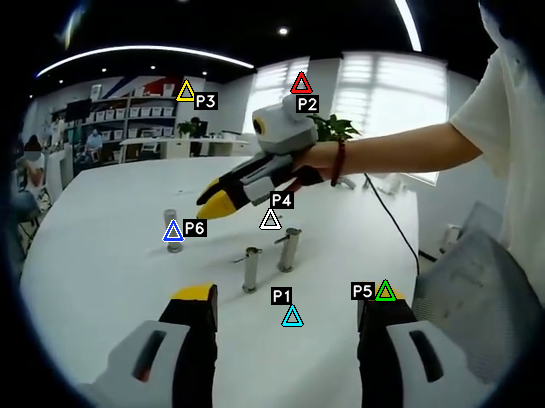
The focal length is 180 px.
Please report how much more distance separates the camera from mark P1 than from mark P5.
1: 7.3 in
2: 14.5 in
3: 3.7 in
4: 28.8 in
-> 3: 3.7 in
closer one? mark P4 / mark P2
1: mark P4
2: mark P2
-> 1: mark P4
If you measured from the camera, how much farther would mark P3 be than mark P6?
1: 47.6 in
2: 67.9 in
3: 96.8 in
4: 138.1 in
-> 4: 138.1 in
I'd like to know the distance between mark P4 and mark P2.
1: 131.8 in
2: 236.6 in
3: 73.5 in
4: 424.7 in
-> 1: 131.8 in
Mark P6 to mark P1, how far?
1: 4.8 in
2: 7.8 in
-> 2: 7.8 in
